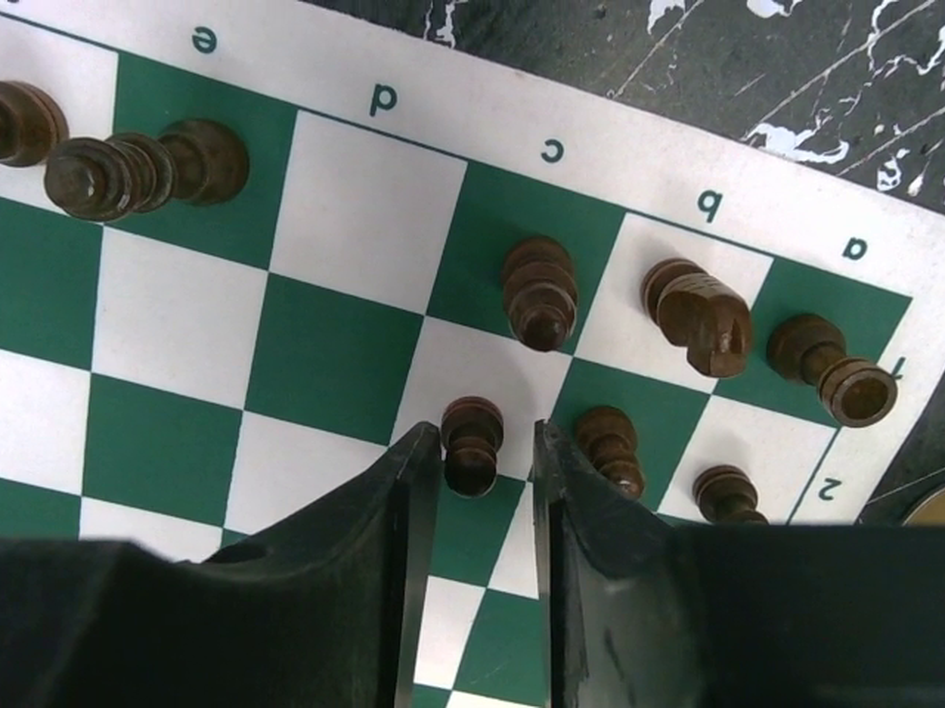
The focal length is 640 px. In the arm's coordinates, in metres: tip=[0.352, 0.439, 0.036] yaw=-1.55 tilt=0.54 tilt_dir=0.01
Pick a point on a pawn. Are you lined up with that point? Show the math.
Pawn: pixel (471, 435)
Going straight down, the gripper lands at: (482, 436)
Gap right in the image ≈ -0.002 m
Gap up in the image ≈ 0.000 m
Image right, in the arm's axes = (cos(yaw), sin(yaw)) = (cos(-1.55), sin(-1.55)) = (0.021, -1.000)
Image up, in the arm's axes = (-sin(yaw), cos(yaw)) = (1.000, 0.021)
Move = gap right × image right + gap up × image up = -0.002 × (0.021, -1.000) + 0.000 × (1.000, 0.021) = (0.000, 0.002) m
Goal = tip + move = (0.352, 0.439) + (0.000, 0.002) = (0.352, 0.441) m
Distance to move = √(0.000² + 0.002²) = 0.002 m
Lined up (within 0.02 m)? 0.002 < 0.02, so yes
